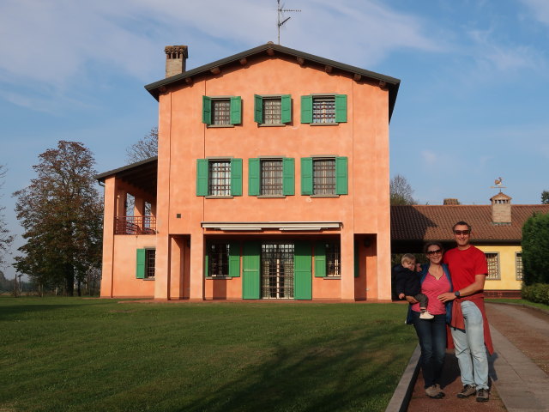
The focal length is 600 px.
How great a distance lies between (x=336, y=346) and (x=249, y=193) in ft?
47.6

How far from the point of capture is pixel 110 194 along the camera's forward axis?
87.3 feet

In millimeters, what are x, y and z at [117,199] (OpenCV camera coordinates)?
(-7234, -296, 27516)

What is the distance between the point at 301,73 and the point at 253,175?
15.1 feet

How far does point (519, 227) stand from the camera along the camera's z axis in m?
31.9

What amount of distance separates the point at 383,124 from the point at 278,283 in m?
7.73

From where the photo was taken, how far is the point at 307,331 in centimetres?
1145

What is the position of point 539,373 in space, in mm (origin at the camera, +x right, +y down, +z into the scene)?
(3421, 2161, 7715)

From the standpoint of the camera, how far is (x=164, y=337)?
1065 centimetres

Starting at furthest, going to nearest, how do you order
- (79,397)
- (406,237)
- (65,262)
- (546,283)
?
(65,262) → (406,237) → (546,283) → (79,397)

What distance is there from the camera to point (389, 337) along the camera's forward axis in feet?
35.0

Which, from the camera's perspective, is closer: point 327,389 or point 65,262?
point 327,389

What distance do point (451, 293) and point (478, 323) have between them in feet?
1.36

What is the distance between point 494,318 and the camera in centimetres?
1669

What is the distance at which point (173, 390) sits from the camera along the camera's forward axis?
6.32m

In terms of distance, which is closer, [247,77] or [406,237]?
[247,77]

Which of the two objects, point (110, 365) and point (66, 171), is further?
point (66, 171)

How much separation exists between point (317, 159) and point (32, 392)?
59.7ft

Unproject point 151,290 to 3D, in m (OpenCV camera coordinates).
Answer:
(-5.46, 3.75, 26.58)

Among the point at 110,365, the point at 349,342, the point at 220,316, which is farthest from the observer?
the point at 220,316

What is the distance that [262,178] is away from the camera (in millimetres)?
23984

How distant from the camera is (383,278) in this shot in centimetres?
2311

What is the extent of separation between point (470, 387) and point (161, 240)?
18.6 meters
